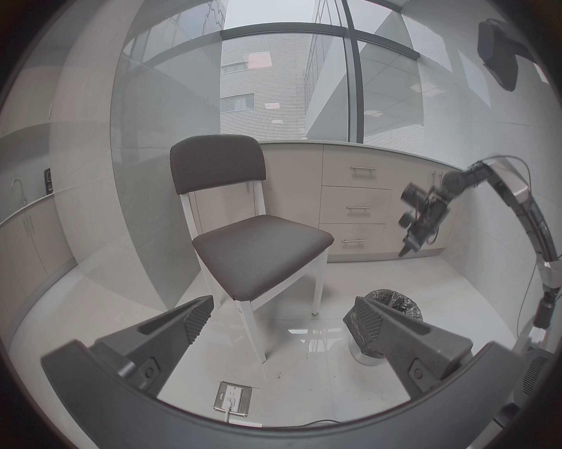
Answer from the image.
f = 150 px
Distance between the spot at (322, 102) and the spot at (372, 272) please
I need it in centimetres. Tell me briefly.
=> Going straight from the spot at (322, 102) to the spot at (372, 272) covers 142.6 cm.
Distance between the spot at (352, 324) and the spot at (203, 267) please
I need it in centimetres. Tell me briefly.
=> Going straight from the spot at (352, 324) to the spot at (203, 267) covers 61.2 cm.
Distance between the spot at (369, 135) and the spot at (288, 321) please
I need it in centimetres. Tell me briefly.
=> Going straight from the spot at (369, 135) to the spot at (288, 321) covers 147.9 cm.
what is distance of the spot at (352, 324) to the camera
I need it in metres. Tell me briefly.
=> Along the camera's viewing axis, the spot at (352, 324) is 0.426 m out.
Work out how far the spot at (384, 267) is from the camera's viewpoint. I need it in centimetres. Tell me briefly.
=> The camera is separated from the spot at (384, 267) by 96.2 cm.
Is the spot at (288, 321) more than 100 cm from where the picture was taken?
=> no
